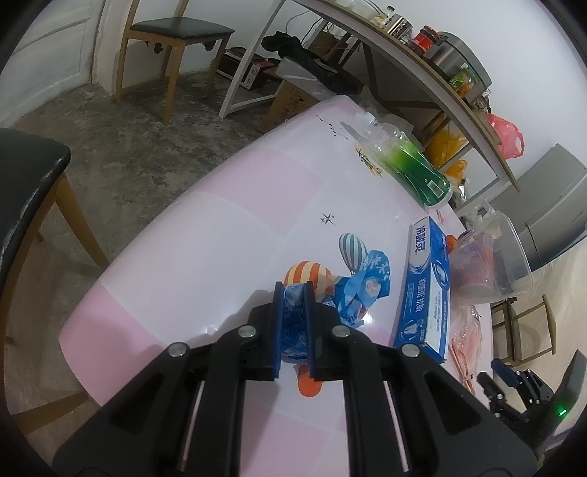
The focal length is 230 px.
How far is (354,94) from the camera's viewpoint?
96.0 cm

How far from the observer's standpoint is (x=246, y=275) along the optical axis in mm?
140

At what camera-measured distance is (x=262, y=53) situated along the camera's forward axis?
1208 millimetres

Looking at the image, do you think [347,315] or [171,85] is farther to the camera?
[171,85]

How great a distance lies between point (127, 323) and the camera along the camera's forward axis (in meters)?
0.087

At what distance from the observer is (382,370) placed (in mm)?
63

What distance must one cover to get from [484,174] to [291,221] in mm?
2323

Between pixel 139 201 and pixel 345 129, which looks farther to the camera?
pixel 139 201

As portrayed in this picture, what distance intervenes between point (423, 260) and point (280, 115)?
1.009 meters

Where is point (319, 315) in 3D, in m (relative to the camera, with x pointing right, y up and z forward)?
(0.010, -0.034, 0.088)

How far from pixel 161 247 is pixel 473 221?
1821 millimetres

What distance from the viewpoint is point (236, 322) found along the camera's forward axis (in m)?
0.120

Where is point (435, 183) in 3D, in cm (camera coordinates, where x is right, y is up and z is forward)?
(25.4, 8.9, 34.3)

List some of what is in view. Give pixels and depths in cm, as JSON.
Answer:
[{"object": "pink table", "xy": [206, 235], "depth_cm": 13.9}, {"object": "crumpled blue wrapper", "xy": [363, 286], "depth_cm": 12.9}, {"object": "loaded shelf", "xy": [440, 66], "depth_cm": 47.0}, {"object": "green bottle", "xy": [407, 165], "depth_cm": 34.7}]

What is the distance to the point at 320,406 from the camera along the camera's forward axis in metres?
0.114

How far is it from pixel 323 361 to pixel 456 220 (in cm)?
62.5

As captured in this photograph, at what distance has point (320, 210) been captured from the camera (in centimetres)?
20.9

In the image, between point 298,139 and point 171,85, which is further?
point 171,85
